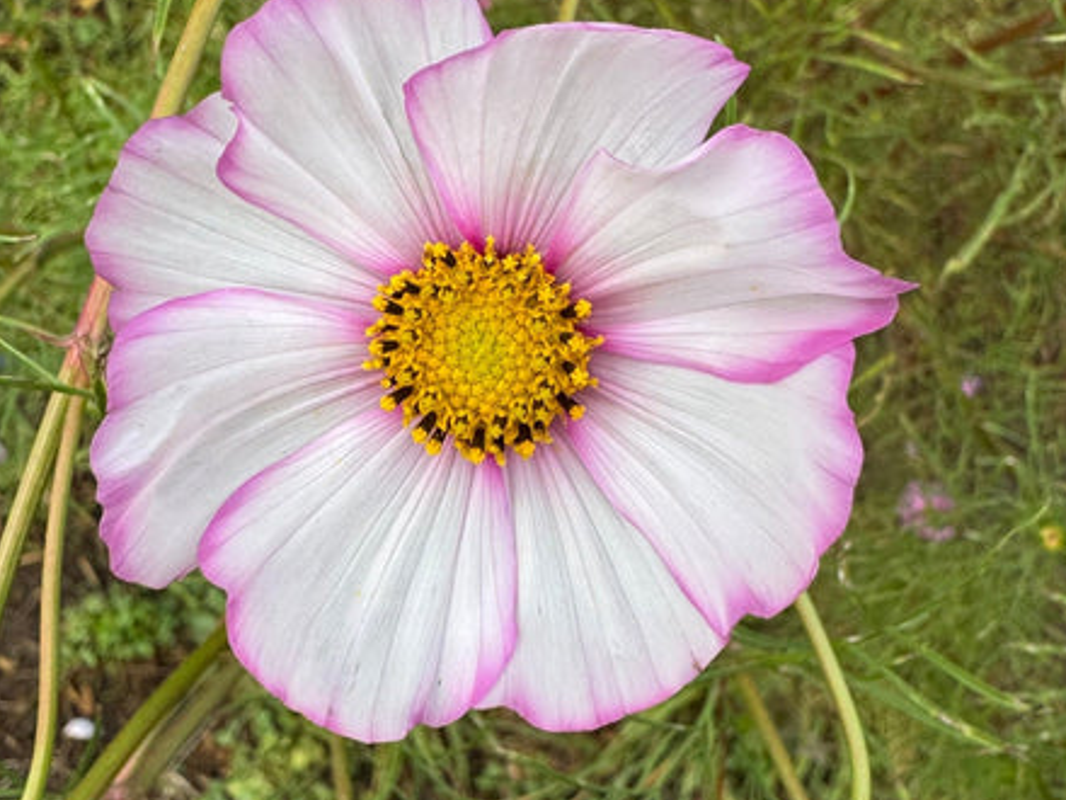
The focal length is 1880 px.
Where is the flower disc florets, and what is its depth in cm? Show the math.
Pixel: (480, 350)
Edges: (376, 296), (582, 408)
Size in pixels = sqrt((582 - 376)^2 + (408 - 296)^2) = 234 px
Actual size ≈ 2.2 cm
Depth = focal length * actual size / size in pixels = 1880 * 2.2 / 234 = 17.7 cm
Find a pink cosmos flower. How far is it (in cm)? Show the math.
Pixel: (473, 355)
Edges: (95, 209), (844, 507)
Size in pixels = sqrt((844 - 95)^2 + (507 - 209)^2) = 806 px
Actual size ≈ 7.4 cm
Depth = focal length * actual size / size in pixels = 1880 * 7.4 / 806 = 17.3 cm
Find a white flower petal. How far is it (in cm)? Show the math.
Pixel: (718, 260)
Edges: (560, 226), (895, 296)
Size in pixels = sqrt((895 - 560)^2 + (296 - 226)^2) = 342 px
Actual size ≈ 3.0 cm
Depth = focal length * actual size / size in pixels = 1880 * 3.0 / 342 = 16.5 cm
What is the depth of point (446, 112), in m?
0.16
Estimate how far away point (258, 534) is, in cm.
17.2
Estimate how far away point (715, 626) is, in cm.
16.7
